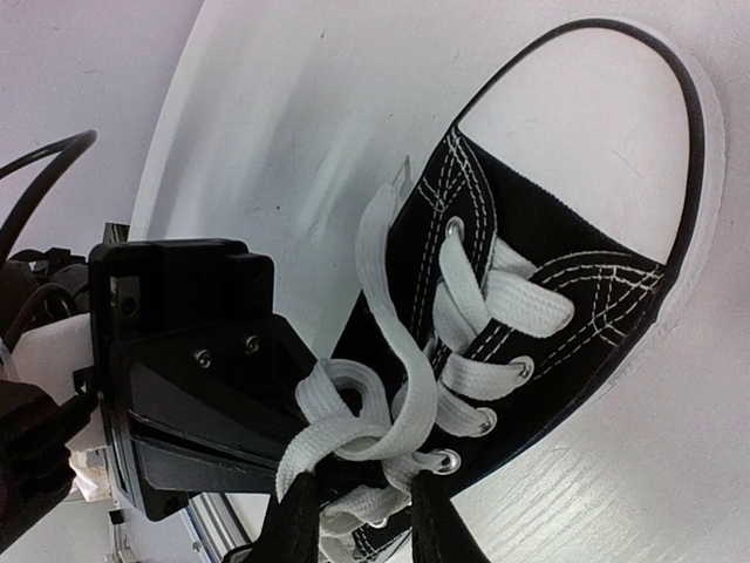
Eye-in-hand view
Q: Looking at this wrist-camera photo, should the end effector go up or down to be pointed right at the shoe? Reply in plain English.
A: Needs to go up.
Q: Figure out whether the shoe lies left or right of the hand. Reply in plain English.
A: For the shoe, it's right.
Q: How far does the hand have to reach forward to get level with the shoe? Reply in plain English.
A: Something like 1.5 centimeters.
